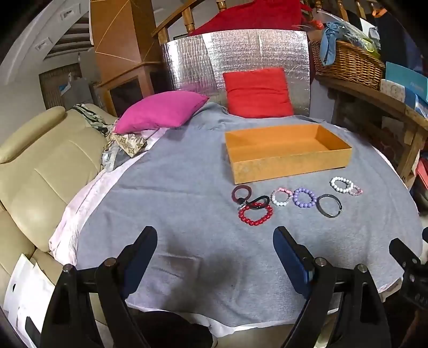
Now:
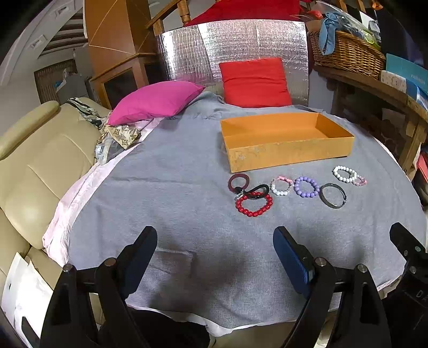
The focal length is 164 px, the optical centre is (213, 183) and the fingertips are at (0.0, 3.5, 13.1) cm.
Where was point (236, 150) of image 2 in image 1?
[240, 163]
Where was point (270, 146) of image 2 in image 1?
[272, 159]
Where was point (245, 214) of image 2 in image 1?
[247, 223]
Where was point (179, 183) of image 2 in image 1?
[186, 193]
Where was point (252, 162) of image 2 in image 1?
[255, 174]
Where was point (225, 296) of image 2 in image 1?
[229, 297]
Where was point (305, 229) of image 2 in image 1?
[303, 237]
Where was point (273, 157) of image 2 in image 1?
[274, 169]
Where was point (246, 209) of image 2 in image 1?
[248, 218]
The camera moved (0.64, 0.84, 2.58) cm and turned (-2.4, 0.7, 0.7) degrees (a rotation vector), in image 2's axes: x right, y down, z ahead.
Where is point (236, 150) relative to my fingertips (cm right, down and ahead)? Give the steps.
In image 1: (240, 163)
Lens distortion: small
Without the rotation = (240, 163) rotated by (2.4, -0.7, -0.7) degrees = (238, 156)
Shift in y = 156 - 150 = 6 px, too small to triangulate
Depth ~ 34.0 cm
Right of the camera ~ 4.8 cm
Down from the camera ~ -7.1 cm
From the fingertips = (right, down, depth) - fingertips = (4.8, -7.1, 34.0) - (0.0, 3.5, 13.1) = (4.8, -10.6, 20.9) cm
Is that point where the fingertips would close? no
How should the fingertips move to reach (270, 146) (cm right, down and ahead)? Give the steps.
In image 1: (272, 159)
Lens distortion: small
Without the rotation = (272, 159) rotated by (2.4, -0.7, -0.7) degrees = (270, 151)
Shift in y = 151 - 146 = 5 px, too small to triangulate
Depth ~ 32.8 cm
Right of the camera ~ 11.9 cm
Down from the camera ~ -8.0 cm
From the fingertips = (right, down, depth) - fingertips = (11.9, -8.0, 32.8) - (0.0, 3.5, 13.1) = (11.9, -11.5, 19.7) cm
Is that point where the fingertips would close? no
